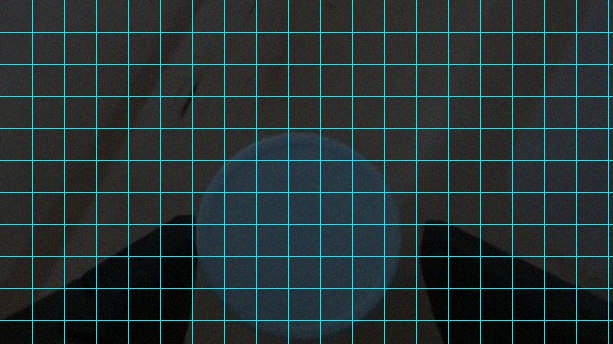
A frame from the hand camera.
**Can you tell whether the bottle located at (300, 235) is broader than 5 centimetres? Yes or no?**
no

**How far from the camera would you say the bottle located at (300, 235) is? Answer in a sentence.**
Seen from the camera, the bottle located at (300, 235) lies at a depth of 8.2 centimetres.

